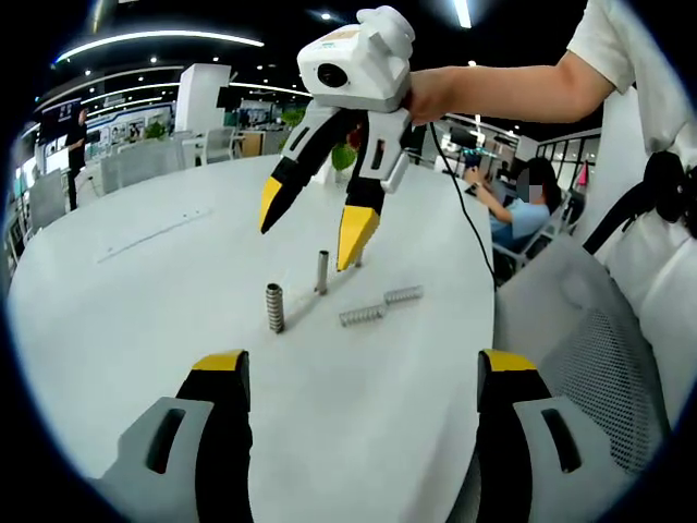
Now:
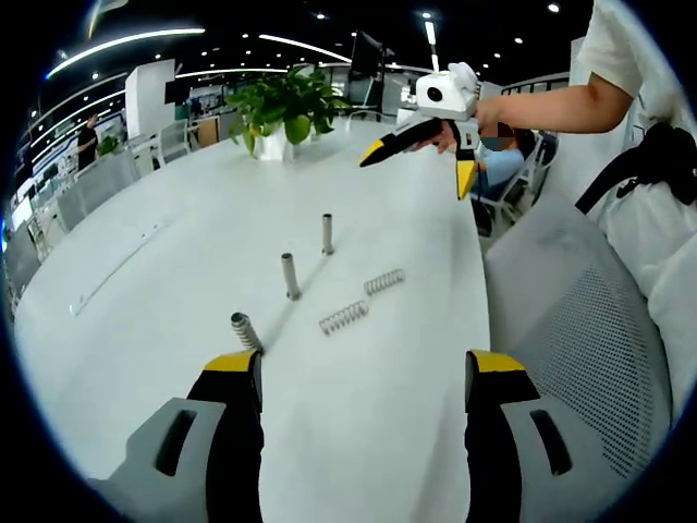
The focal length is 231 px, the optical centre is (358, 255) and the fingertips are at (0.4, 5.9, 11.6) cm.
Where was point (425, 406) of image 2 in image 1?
[430, 410]
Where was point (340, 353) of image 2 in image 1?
[354, 344]
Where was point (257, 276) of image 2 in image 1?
[287, 271]
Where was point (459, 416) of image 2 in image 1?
[466, 420]
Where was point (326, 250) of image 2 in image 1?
[355, 262]
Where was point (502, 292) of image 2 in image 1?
[511, 329]
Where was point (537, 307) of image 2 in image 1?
[544, 344]
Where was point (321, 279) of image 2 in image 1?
[347, 284]
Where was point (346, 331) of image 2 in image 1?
[363, 329]
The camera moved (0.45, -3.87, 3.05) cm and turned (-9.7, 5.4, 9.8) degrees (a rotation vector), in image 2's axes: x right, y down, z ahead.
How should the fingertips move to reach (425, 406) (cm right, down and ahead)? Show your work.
Match in image 1: (430, 410)
Lens distortion: too large to triangulate
Depth by eye ≈ 16.4 cm
Right of the camera ≈ 5.8 cm
Down from the camera ≈ 13.3 cm
Offset = (right, down, depth) - fingertips = (5.8, 13.3, 16.4) - (0.4, 5.9, 11.6) = (5.4, 7.4, 4.8) cm
Between the fingers? no
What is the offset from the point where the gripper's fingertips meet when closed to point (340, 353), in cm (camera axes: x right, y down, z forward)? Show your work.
Match in image 1: (354, 344)
Lens distortion: small
Corrected for the turn = (354, 344) rotated by (9.7, -5.4, -9.8) degrees = (344, 303)
Parallax in y = 303 - 353 = -50 px
Pixels from centre = 303 - 255 = 48 px
Depth = (focal length · move down - pixels from centre · move ahead) / parallax = (231 · (-3.87) - 48 · 3.05) / (-50) = (-893.97 - 146.4) / (-50) = -1040.37 / (-50) = 20.8 cm
Right of the camera ≈ -1.8 cm
Down from the camera ≈ 9.5 cm
Offset = (right, down, depth) - fingertips = (-1.8, 9.5, 20.8) - (0.4, 5.9, 11.6) = (-2.2, 3.6, 9.2) cm
Between the fingers? no
